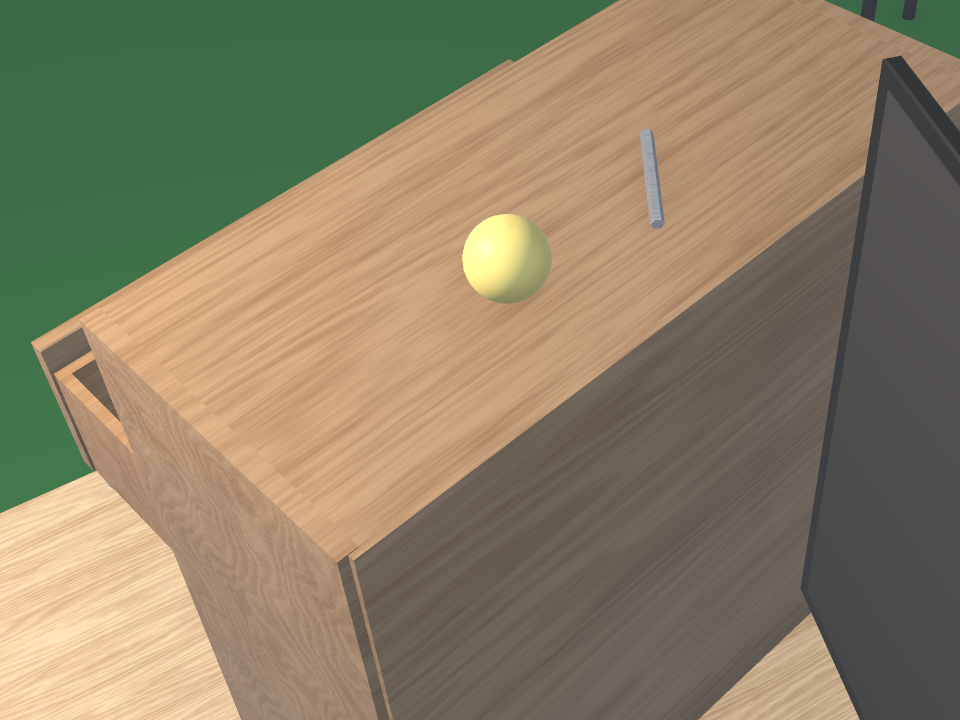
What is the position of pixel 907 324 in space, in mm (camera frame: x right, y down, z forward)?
(177, -15, 569)

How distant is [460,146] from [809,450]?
0.276 meters

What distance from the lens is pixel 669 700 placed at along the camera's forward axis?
85.2 cm

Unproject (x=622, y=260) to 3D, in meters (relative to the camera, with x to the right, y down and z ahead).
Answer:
(0.066, -0.046, 0.635)

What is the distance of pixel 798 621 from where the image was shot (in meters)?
0.949

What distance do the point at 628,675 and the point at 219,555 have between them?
0.252 meters

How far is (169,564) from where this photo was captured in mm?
1032

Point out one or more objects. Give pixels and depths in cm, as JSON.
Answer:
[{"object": "ball", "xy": [507, 258], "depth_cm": 59.3}]

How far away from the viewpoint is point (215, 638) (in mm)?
812

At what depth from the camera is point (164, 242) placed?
2.711m

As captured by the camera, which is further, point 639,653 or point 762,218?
point 639,653

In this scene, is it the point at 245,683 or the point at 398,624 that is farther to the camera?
the point at 245,683

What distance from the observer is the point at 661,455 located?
668 mm

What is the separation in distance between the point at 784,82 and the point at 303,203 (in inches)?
10.24

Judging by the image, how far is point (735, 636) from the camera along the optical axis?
2.872 feet

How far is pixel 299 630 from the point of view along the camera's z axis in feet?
2.090

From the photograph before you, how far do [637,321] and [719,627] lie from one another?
0.311 meters

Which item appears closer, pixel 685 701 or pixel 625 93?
pixel 625 93
